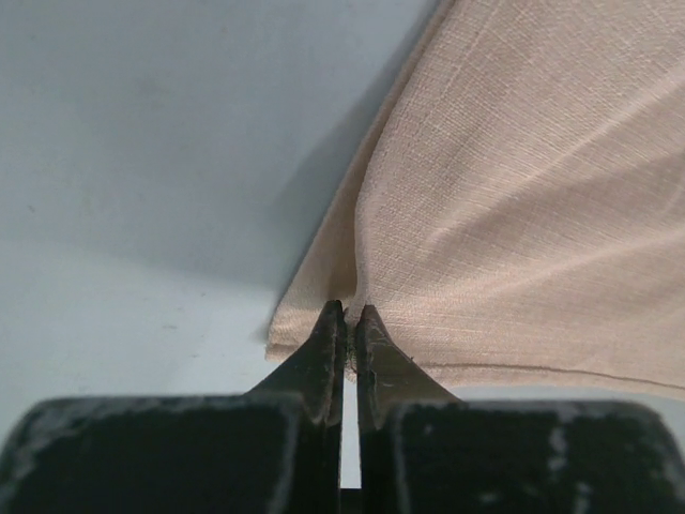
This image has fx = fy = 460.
Prompt: Could you estimate how far the spot at (491, 85) is from the camera, in centimeters?
Response: approximately 12.3 centimetres

Prompt: Depth estimate for the spot at (3, 122), please. Report lengths in centimeters.
Response: approximately 9.5 centimetres

Prompt: Find the distance between the spot at (25, 299) and the camera. Report lengths in centimeters.
Response: approximately 12.0 centimetres

Prompt: How far off is the spot at (123, 126) from whoever took this picture, in centimeters?
Response: approximately 10.2 centimetres

